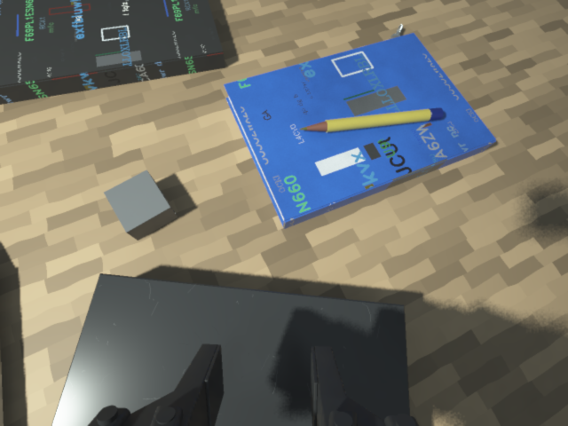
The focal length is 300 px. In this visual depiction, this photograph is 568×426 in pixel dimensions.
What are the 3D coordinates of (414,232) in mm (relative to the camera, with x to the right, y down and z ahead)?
(91, 14, 208)

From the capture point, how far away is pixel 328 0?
0.289 metres

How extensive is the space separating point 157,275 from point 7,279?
8.8 cm

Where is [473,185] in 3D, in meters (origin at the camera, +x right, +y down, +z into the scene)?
(0.143, -0.020, 0.225)

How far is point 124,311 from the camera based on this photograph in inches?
5.86

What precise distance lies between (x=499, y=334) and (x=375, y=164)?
0.133m

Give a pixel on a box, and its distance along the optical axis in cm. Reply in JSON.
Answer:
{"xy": [256, 348], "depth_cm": 14.7}

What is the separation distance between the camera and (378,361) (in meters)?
0.148

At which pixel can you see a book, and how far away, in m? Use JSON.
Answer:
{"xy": [357, 155], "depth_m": 0.209}

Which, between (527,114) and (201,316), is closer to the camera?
(201,316)

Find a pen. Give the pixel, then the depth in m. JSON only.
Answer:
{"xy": [376, 120], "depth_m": 0.212}

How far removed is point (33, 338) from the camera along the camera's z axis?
16.9 centimetres

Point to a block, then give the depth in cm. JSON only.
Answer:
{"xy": [140, 205], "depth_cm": 18.3}

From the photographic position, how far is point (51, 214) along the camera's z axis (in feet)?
0.641

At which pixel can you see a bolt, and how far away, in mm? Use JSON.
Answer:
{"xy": [398, 32], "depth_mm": 270}

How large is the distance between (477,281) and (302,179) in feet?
0.442

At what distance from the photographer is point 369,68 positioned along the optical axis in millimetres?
240

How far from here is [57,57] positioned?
0.223m

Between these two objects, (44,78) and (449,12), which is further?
(449,12)

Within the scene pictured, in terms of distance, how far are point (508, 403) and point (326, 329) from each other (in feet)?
0.402

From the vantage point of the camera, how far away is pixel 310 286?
19.0 centimetres

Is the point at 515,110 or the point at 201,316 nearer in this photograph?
the point at 201,316
